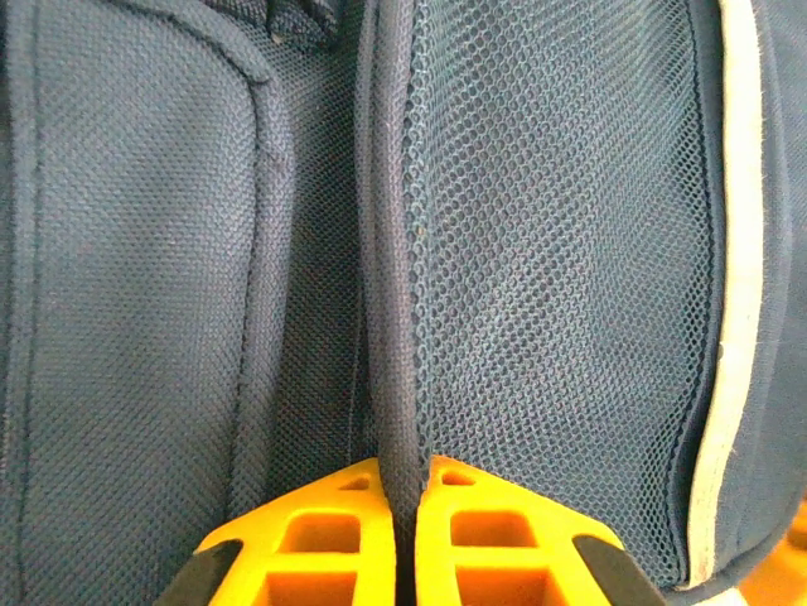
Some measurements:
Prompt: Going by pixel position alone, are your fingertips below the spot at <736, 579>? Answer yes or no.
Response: No.

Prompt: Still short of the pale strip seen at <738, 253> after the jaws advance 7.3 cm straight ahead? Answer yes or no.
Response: No.

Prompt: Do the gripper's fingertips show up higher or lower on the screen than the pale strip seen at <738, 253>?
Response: Lower.

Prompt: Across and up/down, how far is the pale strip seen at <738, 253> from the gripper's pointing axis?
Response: 8.6 cm to the right, 2.8 cm up.

